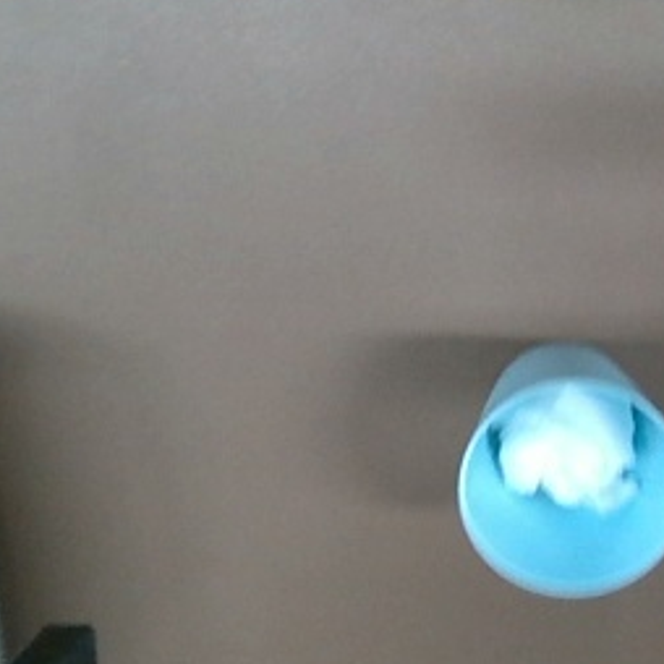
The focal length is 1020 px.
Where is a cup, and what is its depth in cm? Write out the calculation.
Location: (552, 550)
Endpoints: (488, 560), (647, 401)
Span in pixels = √((647 - 488)² + (560 - 401)²) = 225 px
True span ≈ 8.4 cm
Depth = focal length × true span / span in pixels = 1020 × 8.4 / 225 = 38.1 cm
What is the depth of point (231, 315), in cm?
41.4
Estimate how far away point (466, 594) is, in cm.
44.1
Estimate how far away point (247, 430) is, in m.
0.426
